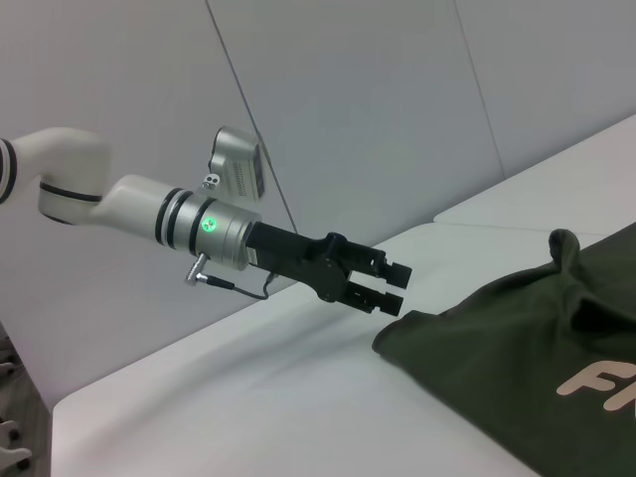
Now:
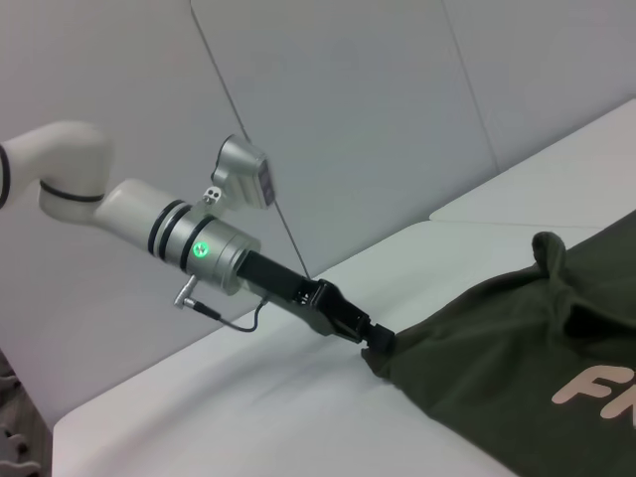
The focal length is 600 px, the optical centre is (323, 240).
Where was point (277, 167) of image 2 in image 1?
[286, 162]
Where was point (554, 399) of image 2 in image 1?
[558, 391]
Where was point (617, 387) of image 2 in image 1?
[621, 381]
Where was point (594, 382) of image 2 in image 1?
[599, 376]
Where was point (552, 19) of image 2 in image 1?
[564, 29]
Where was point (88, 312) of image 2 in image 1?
[93, 296]
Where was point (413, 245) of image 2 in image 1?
[418, 245]
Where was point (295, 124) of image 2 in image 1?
[306, 120]
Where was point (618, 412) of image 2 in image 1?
[620, 405]
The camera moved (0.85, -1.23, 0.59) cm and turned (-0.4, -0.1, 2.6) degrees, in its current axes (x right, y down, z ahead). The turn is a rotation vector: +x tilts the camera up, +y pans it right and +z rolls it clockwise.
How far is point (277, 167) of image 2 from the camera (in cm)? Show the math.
In image 1: (286, 162)
Lens distortion: small
Without the rotation = (286, 162) rotated by (0.4, 0.1, -2.6) degrees = (283, 159)
Parallax in y = 159 - 167 = -8 px, too small to triangulate
Estimated depth ≈ 87.7 cm
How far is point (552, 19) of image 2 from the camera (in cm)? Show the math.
In image 1: (564, 29)
Lens distortion: small
Without the rotation = (564, 29) rotated by (0.4, 0.1, -2.6) degrees = (556, 13)
Parallax in y = 13 - 19 = -6 px, too small to triangulate
Estimated depth ≈ 104.1 cm
